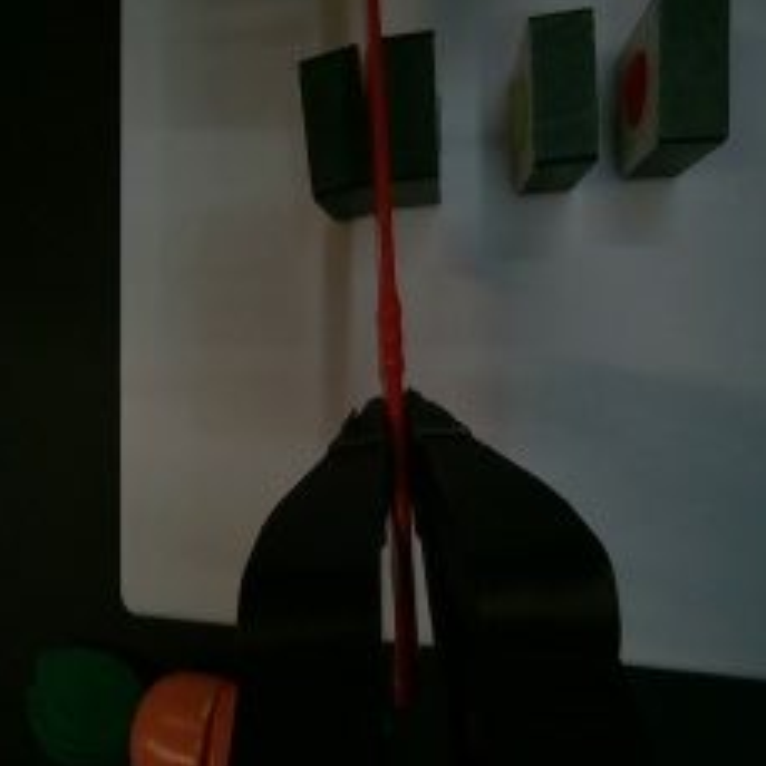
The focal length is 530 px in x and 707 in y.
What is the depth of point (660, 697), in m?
0.20
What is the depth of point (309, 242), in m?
0.22
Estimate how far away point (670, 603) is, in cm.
19.8
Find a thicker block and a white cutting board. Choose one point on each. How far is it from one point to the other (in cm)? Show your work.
Thicker block: pixel (677, 61), depth ≈ 16.2 cm
White cutting board: pixel (630, 349), depth ≈ 19.9 cm
Gap in the image plane ≈ 6.7 cm
Depth gap = 19.9 − 16.2 = 3.7 cm
Distance = √(gap in the image plane² + depth gap²) = √(6.7² + 3.7²) = 7.7 cm
